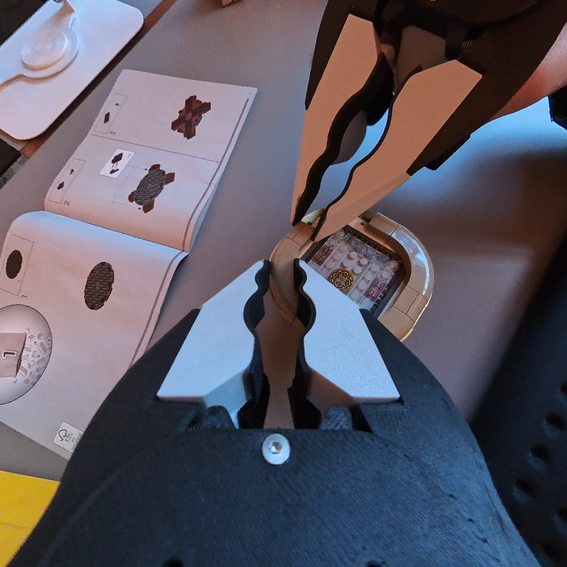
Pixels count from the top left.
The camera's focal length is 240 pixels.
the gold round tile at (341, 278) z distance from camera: 15.5 cm
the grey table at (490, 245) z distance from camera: 19.6 cm
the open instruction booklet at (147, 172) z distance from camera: 24.8 cm
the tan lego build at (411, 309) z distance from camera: 13.8 cm
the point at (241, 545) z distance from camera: 3.9 cm
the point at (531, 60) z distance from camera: 8.8 cm
